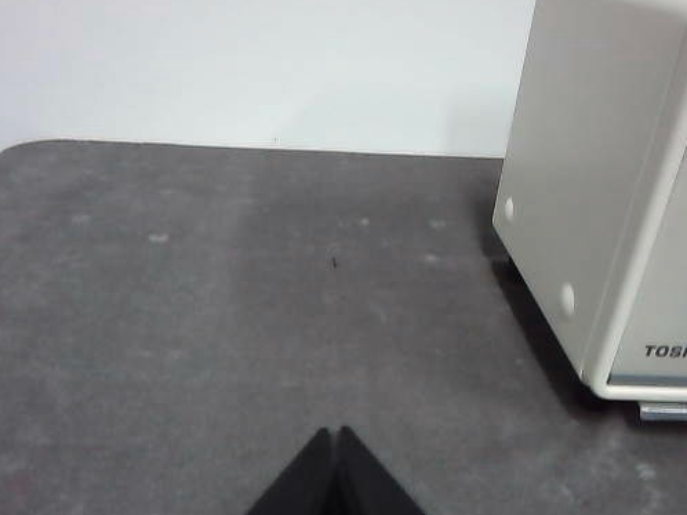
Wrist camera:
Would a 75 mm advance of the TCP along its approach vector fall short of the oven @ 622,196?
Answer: Yes
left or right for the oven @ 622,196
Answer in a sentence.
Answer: The oven @ 622,196 lies to the gripper's right.
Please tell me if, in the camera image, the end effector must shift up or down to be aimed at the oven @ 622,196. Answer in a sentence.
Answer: The gripper, to aim squarely at the oven @ 622,196, must move in the image up.
